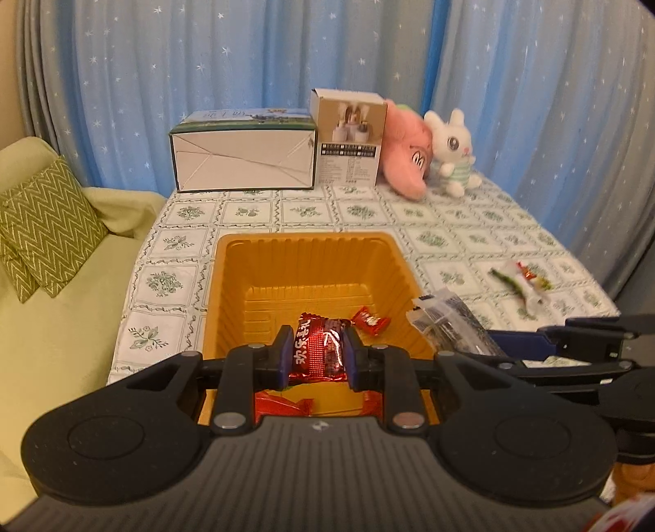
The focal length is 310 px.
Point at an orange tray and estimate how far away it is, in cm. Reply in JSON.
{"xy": [303, 245], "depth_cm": 36.7}
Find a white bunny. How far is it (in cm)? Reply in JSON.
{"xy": [450, 147], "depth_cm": 56.7}
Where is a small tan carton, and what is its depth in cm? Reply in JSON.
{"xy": [348, 139], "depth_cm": 56.1}
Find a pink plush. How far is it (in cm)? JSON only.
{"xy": [409, 147], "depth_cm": 59.8}
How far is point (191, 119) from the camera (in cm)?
55.5
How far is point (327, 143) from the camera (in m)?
0.56
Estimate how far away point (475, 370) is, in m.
0.08
